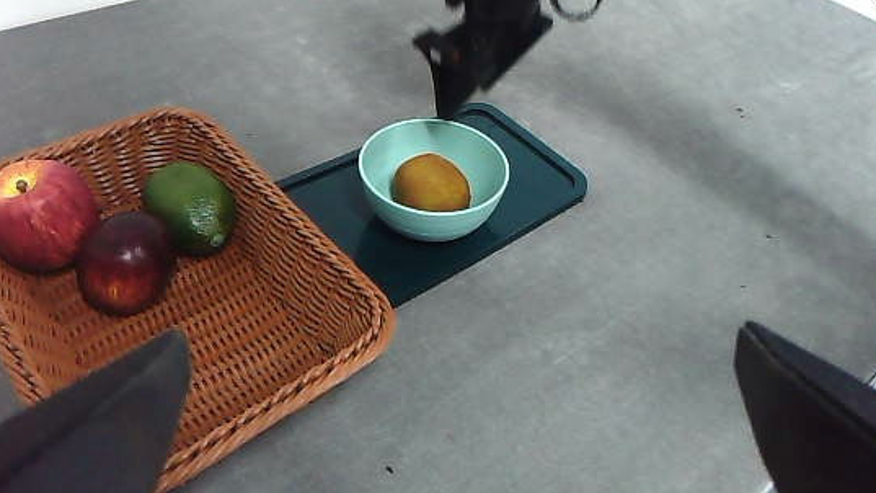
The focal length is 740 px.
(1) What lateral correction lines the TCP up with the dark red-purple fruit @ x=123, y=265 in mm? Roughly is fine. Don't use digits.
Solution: Two hundred twenty millimetres to the left.
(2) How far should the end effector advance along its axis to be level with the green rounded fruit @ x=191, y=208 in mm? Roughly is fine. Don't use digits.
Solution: Three hundred seventy-three millimetres.
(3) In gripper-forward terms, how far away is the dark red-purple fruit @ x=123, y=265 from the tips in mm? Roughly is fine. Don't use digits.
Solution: Three hundred nineteen millimetres.
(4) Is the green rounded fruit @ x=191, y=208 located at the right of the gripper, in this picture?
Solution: No.
